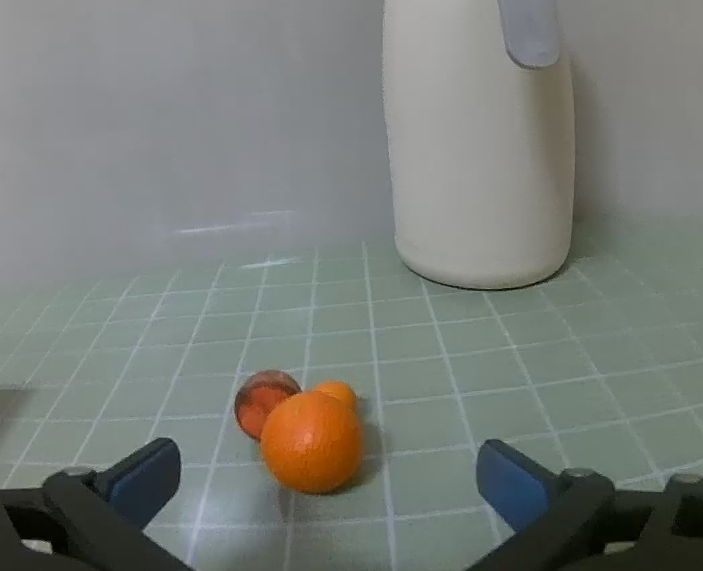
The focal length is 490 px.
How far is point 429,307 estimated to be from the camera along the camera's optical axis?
0.306m

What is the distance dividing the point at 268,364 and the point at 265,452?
0.094 metres

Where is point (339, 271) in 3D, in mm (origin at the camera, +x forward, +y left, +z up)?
(365, 9, 11)

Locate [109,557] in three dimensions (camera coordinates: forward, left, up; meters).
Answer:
(0.056, 0.034, -0.038)

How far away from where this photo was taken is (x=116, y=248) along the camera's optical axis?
44.6 cm

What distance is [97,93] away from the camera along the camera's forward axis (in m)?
0.384

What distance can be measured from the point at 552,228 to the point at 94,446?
29.6 centimetres

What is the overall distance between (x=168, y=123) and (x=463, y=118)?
261 millimetres

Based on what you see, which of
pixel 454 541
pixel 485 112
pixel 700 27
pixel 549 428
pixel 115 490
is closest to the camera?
pixel 115 490

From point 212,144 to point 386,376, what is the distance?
26.9 centimetres

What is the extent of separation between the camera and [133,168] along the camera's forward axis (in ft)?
1.358

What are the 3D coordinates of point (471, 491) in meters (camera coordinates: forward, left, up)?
(0.174, -0.047, -0.078)

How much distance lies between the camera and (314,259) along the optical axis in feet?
1.276

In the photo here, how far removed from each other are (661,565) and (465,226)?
26.0 centimetres

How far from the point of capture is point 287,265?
38.3 centimetres

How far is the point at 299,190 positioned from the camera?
423mm

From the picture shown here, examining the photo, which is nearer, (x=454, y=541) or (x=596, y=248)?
(x=454, y=541)

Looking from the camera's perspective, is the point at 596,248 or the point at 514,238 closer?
the point at 514,238

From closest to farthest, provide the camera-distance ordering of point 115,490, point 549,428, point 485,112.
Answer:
1. point 115,490
2. point 549,428
3. point 485,112

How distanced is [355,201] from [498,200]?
0.164m

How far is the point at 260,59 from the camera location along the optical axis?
377 millimetres

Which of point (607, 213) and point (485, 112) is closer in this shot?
point (485, 112)

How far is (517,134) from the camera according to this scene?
26.8 centimetres
